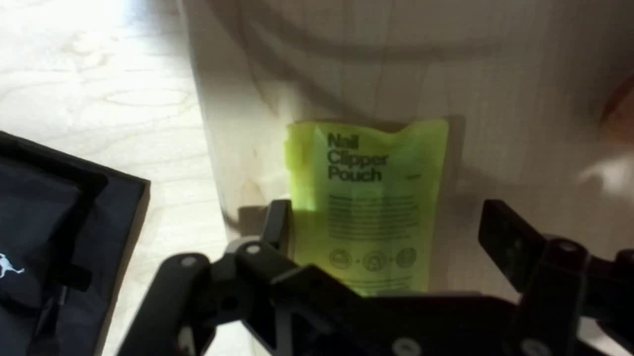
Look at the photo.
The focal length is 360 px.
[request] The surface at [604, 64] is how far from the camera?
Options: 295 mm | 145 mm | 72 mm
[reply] 145 mm
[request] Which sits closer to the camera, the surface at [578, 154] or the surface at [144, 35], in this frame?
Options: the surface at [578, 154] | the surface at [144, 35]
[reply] the surface at [578, 154]
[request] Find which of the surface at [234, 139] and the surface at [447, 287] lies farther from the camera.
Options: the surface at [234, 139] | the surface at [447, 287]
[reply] the surface at [447, 287]
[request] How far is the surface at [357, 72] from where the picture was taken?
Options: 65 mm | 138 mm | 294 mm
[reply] 138 mm
